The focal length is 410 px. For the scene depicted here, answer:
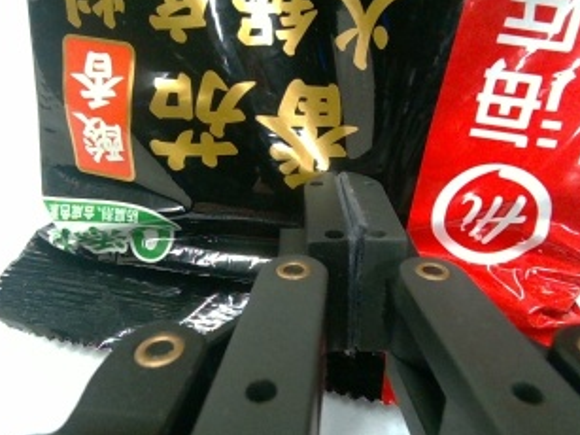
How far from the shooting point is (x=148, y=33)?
129 mm

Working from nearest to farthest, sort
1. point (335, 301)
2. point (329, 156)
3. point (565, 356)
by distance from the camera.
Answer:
point (565, 356)
point (335, 301)
point (329, 156)

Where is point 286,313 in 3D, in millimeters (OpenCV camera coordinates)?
(-1, 15, 66)

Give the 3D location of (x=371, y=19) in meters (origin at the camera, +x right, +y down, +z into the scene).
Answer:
(0.024, -0.057, 0.118)

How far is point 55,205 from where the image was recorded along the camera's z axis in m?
0.137

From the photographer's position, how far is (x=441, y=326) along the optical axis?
2.41 inches

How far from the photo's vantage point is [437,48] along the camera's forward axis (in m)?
0.115

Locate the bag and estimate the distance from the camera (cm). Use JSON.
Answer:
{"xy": [195, 116], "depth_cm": 13.1}

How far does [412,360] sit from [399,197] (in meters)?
0.053

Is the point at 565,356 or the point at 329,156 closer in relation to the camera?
the point at 565,356

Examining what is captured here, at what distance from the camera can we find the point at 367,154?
0.388 ft

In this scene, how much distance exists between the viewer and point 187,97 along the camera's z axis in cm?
13.3

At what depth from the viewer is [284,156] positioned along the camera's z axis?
123 mm

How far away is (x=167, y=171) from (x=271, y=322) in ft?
0.268

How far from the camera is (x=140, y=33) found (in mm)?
129

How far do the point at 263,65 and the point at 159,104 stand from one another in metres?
0.036

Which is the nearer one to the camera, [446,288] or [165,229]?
[446,288]

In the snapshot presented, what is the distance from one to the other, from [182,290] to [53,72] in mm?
83
